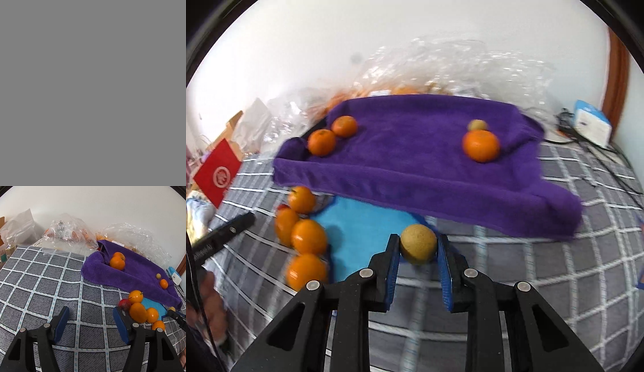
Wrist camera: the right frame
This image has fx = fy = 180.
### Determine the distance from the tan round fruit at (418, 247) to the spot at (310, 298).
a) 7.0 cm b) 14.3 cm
a

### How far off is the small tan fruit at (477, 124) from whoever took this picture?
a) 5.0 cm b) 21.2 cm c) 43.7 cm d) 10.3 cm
b

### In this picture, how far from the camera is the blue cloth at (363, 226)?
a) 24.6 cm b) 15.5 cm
b

